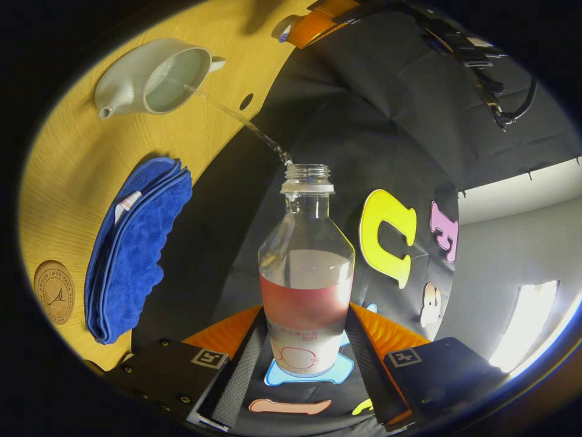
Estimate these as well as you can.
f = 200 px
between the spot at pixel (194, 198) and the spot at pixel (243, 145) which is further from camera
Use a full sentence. Of the spot at pixel (194, 198) and the spot at pixel (243, 145), the one with the larger depth is the spot at pixel (243, 145).
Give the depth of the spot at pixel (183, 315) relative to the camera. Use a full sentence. From the viewpoint of this photo, the spot at pixel (183, 315) is 13.3 inches away.
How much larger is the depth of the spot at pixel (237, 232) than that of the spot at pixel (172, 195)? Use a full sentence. The depth of the spot at pixel (237, 232) exceeds that of the spot at pixel (172, 195) by 7.9 inches.
